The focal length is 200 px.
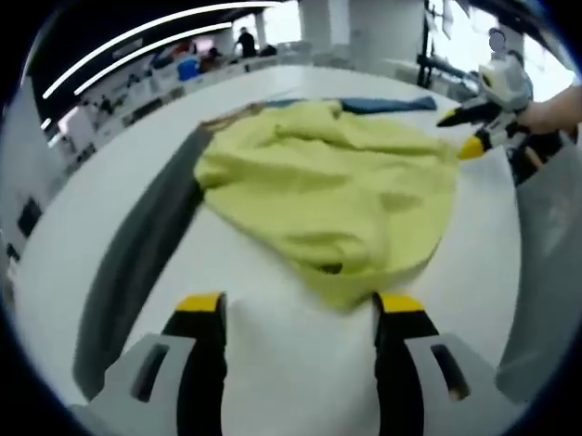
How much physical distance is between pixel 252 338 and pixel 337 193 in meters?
0.128

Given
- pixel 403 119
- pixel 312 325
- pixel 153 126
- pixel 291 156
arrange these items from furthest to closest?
pixel 153 126
pixel 403 119
pixel 291 156
pixel 312 325

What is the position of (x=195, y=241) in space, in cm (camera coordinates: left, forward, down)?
(8.8, 16.5, 2.2)

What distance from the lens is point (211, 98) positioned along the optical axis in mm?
529

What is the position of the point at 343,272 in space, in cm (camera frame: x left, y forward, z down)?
(-3.1, 11.3, 3.3)

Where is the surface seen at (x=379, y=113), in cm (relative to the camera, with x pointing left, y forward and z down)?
(-16.8, 31.5, -20.0)

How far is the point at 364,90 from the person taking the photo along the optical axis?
442 mm

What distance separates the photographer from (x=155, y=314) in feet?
0.392

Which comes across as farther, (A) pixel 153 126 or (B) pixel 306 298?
(A) pixel 153 126

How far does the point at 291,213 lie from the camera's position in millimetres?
156

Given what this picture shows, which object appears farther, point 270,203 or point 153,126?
point 153,126

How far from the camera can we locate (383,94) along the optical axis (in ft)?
1.380

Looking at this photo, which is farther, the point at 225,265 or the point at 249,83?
the point at 249,83

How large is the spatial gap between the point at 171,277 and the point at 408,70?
7.746 feet

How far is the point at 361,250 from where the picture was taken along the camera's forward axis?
11.2cm

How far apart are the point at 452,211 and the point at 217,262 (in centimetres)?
22.8

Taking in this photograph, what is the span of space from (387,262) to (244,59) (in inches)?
114.20

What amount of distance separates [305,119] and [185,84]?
2.176m

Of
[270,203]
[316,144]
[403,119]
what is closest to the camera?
[270,203]

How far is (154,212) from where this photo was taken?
18.6 cm

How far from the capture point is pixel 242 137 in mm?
243

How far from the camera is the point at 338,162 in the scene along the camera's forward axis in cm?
18.9

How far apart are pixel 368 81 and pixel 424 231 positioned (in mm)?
652
